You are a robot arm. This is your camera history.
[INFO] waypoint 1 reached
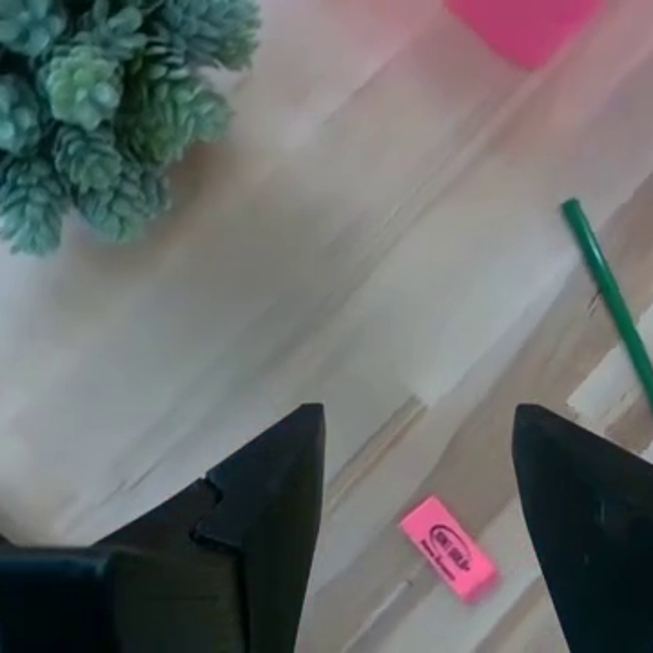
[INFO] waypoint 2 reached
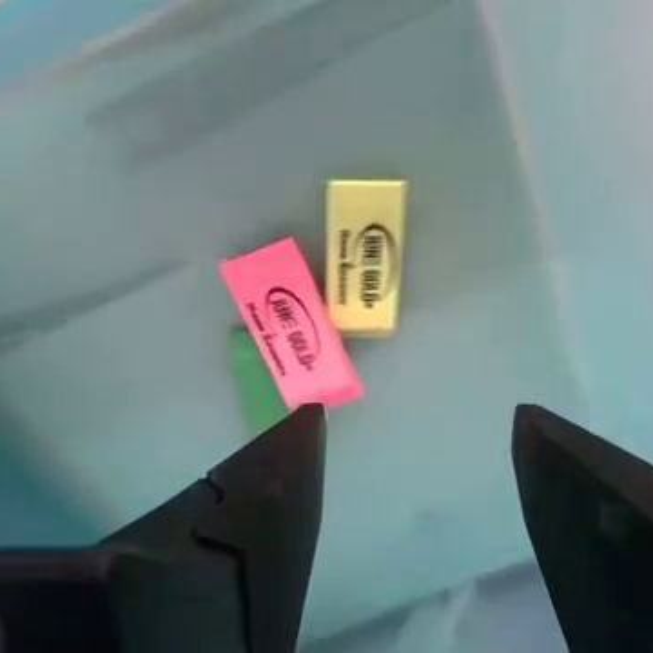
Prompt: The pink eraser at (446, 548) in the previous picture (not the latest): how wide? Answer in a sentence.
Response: It's about 21 millimeters across.

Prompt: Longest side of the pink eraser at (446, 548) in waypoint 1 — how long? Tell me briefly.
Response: About 49 millimeters.

